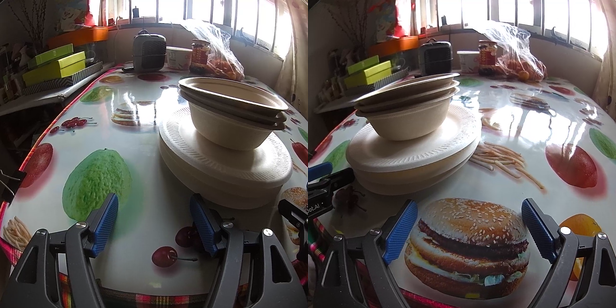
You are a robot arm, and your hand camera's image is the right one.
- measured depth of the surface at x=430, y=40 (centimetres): 40.9
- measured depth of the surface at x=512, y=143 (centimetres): 17.7
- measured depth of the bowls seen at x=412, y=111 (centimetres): 11.5
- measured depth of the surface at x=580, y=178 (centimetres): 12.7
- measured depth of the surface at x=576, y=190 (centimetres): 11.7
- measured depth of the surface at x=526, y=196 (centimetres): 12.1
